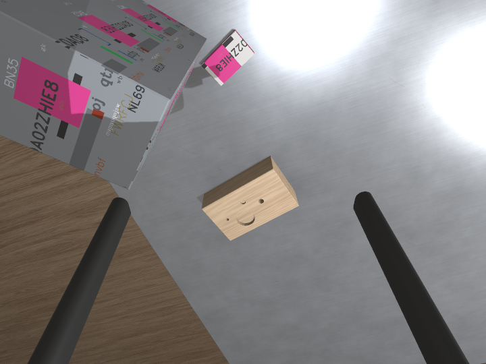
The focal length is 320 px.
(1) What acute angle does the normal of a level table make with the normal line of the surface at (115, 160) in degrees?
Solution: 0°
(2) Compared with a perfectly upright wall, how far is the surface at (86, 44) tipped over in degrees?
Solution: 0°
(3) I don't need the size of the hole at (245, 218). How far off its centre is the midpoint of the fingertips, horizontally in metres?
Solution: 0.21 m
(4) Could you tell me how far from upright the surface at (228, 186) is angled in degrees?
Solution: 0°
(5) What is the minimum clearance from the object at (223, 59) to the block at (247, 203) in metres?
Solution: 0.12 m
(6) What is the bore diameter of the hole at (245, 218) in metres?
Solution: 0.03 m
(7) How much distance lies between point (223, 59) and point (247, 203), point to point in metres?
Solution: 0.20 m
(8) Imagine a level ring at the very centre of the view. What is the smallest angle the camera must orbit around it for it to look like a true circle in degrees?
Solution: 31°
